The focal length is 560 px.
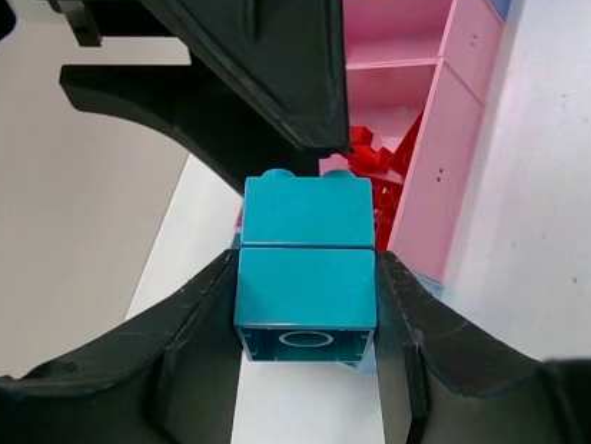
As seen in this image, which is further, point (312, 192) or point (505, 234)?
point (505, 234)

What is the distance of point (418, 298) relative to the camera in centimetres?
10.5

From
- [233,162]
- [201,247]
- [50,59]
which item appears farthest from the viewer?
[201,247]

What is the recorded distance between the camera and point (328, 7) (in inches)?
5.57

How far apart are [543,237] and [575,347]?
0.076 metres

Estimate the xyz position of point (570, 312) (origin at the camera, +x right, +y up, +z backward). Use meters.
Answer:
(0.177, -0.058, -0.351)

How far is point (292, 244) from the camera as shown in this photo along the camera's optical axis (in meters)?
0.133

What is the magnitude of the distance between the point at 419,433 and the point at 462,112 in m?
0.379

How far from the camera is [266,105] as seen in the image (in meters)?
0.134

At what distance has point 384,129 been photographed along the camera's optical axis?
494 mm

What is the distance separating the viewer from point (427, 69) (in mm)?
404

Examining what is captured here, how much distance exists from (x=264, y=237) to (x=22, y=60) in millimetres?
509

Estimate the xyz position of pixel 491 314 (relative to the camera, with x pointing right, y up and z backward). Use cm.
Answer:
(13.7, -6.4, -38.6)

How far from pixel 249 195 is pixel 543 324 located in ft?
0.958

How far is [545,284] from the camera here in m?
0.367

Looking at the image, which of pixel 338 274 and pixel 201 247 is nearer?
pixel 338 274

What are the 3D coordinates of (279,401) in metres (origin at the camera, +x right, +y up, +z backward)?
(-0.013, -0.154, -0.489)

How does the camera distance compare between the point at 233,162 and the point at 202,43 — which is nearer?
the point at 202,43

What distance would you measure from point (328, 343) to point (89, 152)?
0.533 meters

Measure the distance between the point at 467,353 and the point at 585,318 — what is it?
0.312 metres

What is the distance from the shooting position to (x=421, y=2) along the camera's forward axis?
1.479ft

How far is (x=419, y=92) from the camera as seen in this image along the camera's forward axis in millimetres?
444

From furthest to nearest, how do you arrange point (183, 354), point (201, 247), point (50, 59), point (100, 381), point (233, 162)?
1. point (201, 247)
2. point (50, 59)
3. point (233, 162)
4. point (183, 354)
5. point (100, 381)
